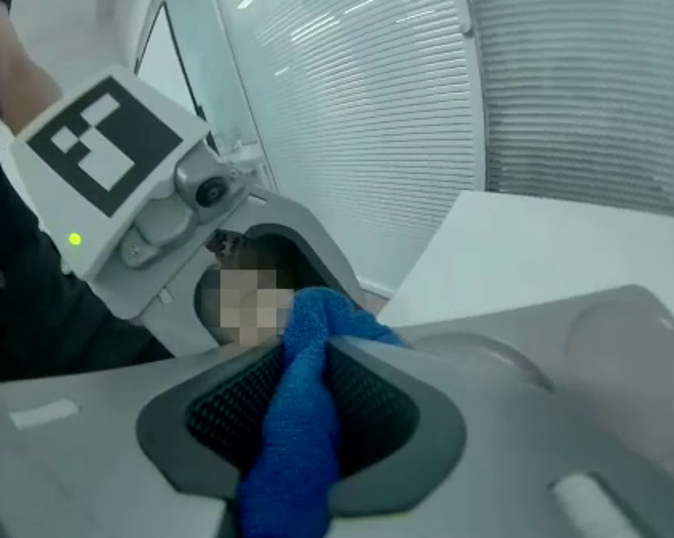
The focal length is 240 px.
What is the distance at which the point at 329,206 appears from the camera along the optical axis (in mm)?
1124

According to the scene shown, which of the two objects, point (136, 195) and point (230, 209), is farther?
point (230, 209)

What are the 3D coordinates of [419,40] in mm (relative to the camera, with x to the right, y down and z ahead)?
(238, -587, 451)

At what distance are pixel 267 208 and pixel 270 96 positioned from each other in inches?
42.72

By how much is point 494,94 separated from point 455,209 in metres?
0.40

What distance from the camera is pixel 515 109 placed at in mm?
451

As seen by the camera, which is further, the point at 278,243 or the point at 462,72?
the point at 462,72

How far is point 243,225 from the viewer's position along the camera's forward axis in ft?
0.41

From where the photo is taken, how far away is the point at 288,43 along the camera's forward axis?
65.6 centimetres

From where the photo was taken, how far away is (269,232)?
13.4 cm

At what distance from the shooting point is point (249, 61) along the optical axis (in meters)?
0.81

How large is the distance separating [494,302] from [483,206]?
0.20 m

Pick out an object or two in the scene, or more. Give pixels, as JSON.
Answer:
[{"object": "blue terry cloth", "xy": [286, 490]}]

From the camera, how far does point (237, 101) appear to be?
40.61 inches

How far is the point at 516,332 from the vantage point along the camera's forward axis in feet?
0.35

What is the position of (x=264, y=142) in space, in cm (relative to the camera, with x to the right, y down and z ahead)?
(-38.3, -66.3, 112.2)

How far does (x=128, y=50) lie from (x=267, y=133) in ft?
7.73

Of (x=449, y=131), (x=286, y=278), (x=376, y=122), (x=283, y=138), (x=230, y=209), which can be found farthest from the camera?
(x=283, y=138)
